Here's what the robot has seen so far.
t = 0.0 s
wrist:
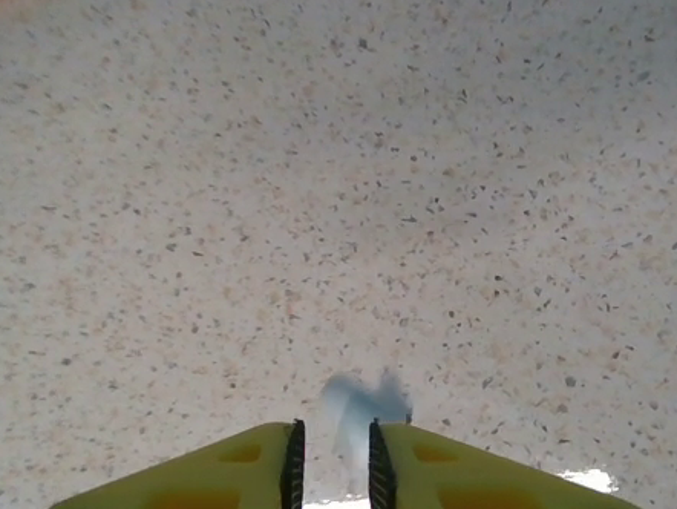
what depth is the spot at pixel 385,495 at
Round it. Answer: 7 centimetres
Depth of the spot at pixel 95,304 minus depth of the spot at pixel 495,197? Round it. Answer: 4 centimetres
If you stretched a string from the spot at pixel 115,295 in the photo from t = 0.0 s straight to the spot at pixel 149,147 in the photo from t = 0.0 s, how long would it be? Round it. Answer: 6 centimetres
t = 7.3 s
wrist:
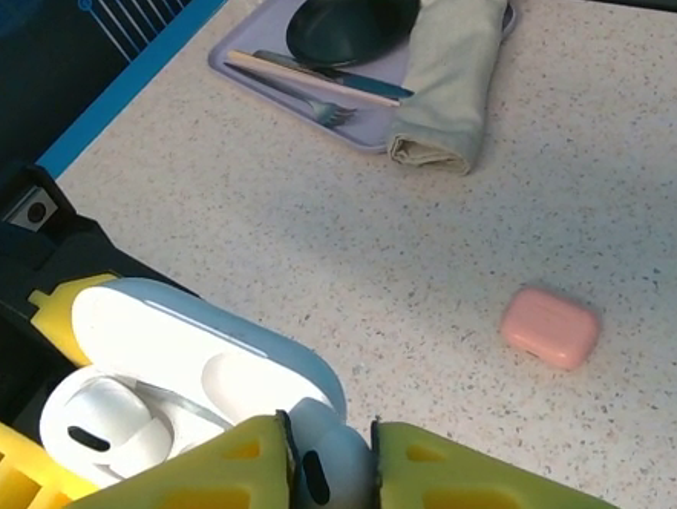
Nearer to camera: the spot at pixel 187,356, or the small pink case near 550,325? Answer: the spot at pixel 187,356
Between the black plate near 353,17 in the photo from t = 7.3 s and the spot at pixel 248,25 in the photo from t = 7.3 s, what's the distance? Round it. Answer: 14 centimetres
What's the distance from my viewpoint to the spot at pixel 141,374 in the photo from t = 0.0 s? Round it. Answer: 25 centimetres
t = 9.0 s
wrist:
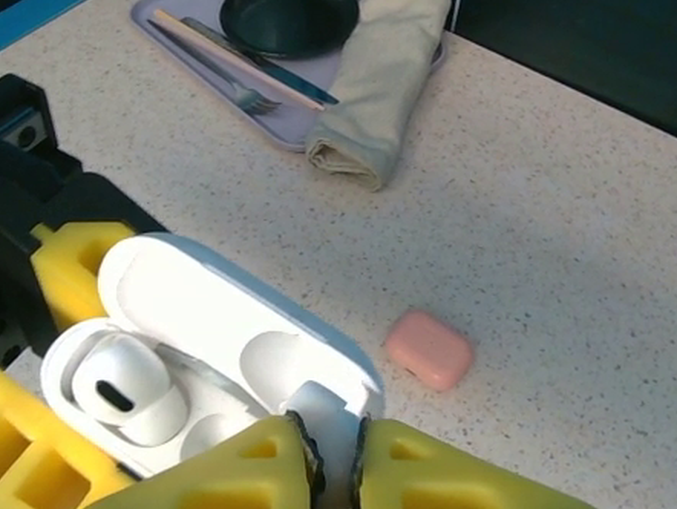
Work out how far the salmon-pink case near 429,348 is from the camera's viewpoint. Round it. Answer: 43 centimetres
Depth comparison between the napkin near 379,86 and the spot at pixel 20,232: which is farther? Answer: the napkin near 379,86
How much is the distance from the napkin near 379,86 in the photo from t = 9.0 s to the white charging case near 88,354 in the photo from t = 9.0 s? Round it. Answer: 49 centimetres
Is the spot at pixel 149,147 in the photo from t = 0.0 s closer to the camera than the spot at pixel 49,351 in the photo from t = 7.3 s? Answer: no
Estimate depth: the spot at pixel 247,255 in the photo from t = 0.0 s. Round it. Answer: 24 centimetres
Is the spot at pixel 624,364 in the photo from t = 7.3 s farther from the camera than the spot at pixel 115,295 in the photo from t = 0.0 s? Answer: yes
